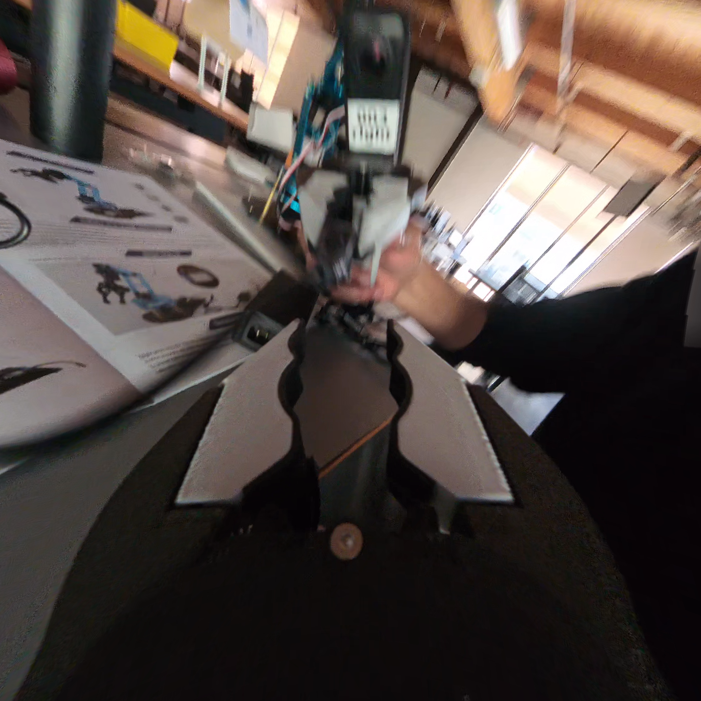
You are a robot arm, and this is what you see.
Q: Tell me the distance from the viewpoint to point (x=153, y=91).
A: 107.2 cm.
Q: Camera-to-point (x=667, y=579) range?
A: 16.0 cm.
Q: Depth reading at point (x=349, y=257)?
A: 13.7 cm.
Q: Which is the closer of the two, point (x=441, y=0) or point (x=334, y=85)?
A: Point (x=334, y=85).
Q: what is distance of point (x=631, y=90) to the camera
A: 349.9 cm.
